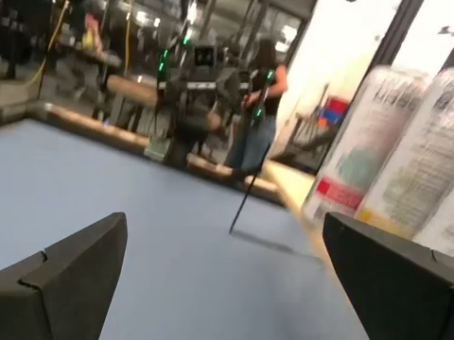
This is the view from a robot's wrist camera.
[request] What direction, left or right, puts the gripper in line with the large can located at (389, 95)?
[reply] Right.
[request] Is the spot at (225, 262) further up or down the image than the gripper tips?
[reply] Down.
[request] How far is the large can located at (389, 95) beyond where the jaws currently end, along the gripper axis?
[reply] 17.0 centimeters.
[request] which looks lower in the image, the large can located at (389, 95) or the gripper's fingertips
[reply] The gripper's fingertips.
